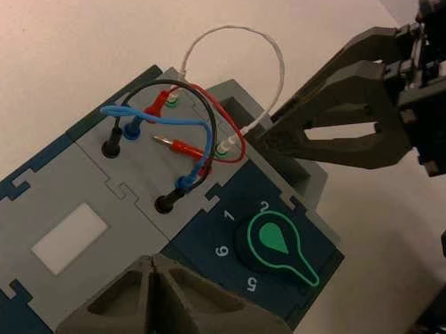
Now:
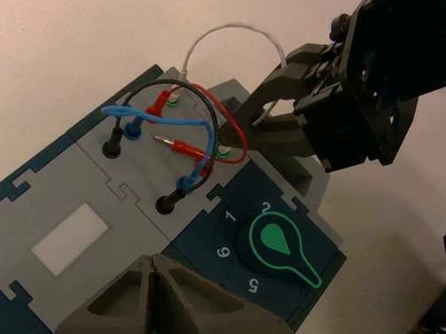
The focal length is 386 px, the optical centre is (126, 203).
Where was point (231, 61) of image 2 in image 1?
[230, 61]
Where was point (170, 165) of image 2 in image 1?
[169, 164]
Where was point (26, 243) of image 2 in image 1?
[25, 242]
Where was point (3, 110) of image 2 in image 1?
[3, 110]
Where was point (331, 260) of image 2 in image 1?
[329, 259]
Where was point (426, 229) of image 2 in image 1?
[423, 229]
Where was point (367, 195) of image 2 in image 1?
[365, 195]
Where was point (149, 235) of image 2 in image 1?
[148, 234]
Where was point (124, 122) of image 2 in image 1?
[123, 122]
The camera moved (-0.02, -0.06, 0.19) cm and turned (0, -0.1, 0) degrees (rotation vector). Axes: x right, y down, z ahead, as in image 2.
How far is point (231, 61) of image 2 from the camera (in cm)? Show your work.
Match in image 1: (230, 61)
Lens distortion: small
Corrected for the turn = (230, 61) rotated by (0, 0.1, 0) degrees = (231, 61)
Disparity in x = 231 - 231 = 0 px, too small to triangulate
Estimated depth ≈ 44.3 cm
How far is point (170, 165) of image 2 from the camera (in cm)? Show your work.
Match in image 1: (169, 164)
Lens distortion: small
Corrected for the turn = (169, 164) rotated by (0, 0.1, 0) degrees = (170, 164)
Disparity in y = 164 - 165 = -1 px, too small to triangulate
Estimated depth ≈ 29.0 cm
